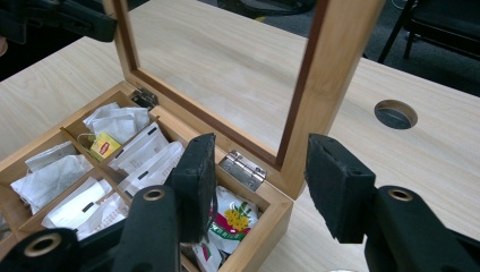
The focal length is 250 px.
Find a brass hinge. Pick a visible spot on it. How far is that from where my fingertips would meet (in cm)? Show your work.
Where the fingertips would meet: at (258, 150), depth ≈ 11.2 cm
Brass hinge: at (239, 167), depth ≈ 20.1 cm
Ahead = object depth - fingertip depth = 20.1 - 11.2 = 8.9 cm
Right of the fingertips ≈ -0.9 cm
Down from the fingertips ≈ 1.9 cm
Distance = √(ahead² + right² + down²) = √(8.9² + (-0.9)² + 1.9²) = 9.1 cm
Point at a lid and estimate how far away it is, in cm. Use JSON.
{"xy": [255, 78], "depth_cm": 37.0}
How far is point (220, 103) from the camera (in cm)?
34.6
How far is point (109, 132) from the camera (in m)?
0.244
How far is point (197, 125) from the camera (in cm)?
22.1
